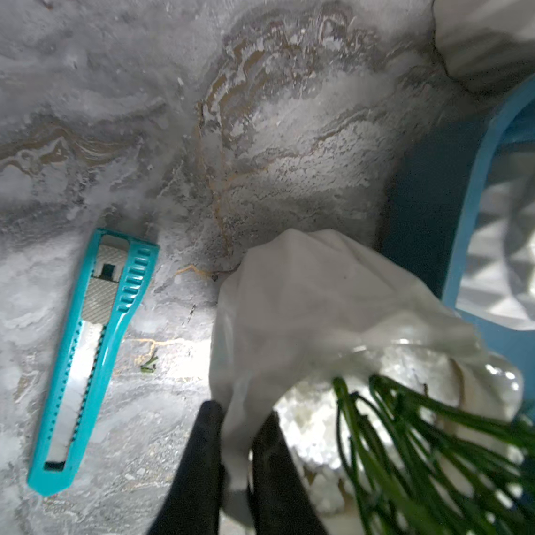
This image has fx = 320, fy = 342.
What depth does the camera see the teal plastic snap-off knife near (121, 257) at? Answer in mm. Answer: Somewhere near 154 millimeters.
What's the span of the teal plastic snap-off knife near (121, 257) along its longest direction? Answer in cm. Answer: 14.1 centimeters, roughly.
